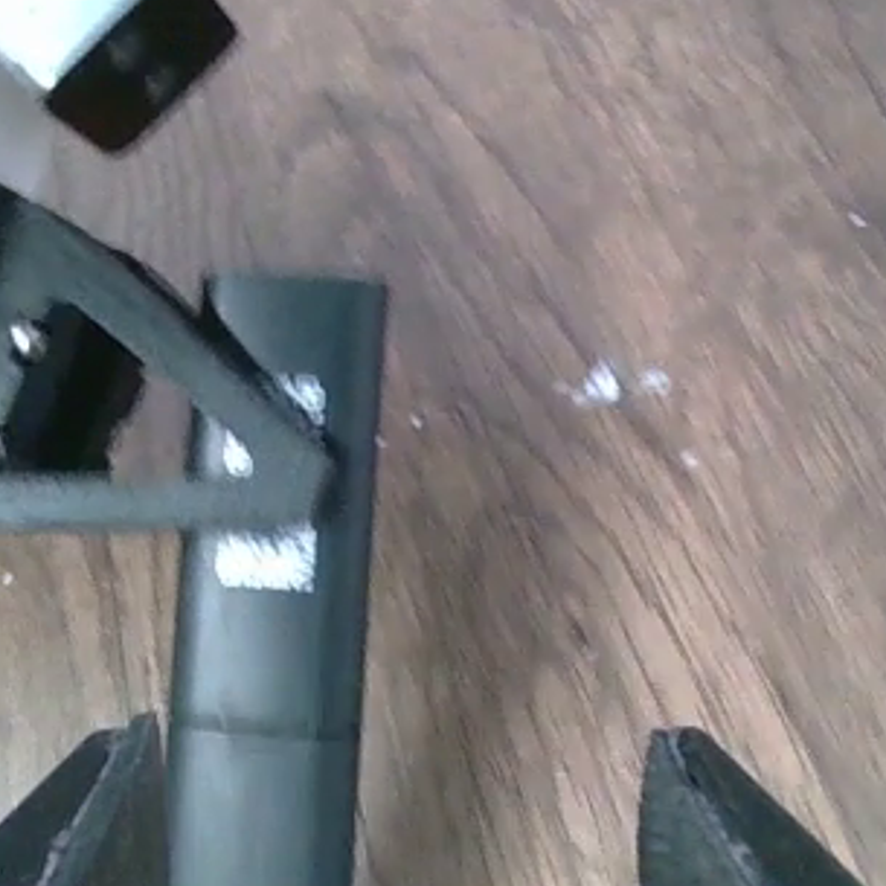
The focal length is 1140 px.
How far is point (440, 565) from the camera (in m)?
0.297
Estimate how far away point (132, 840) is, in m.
0.083
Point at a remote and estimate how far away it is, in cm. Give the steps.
Location: (268, 710)
Opposite edges: (174, 662), (363, 673)
Size in pixels = sqrt((363 - 174)^2 + (673 - 662)^2) = 189 px
Actual size ≈ 3.7 cm
Distance from the camera = focal length * actual size / size in pixels = 1140 * 3.7 / 189 = 22.3 cm
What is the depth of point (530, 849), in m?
0.258
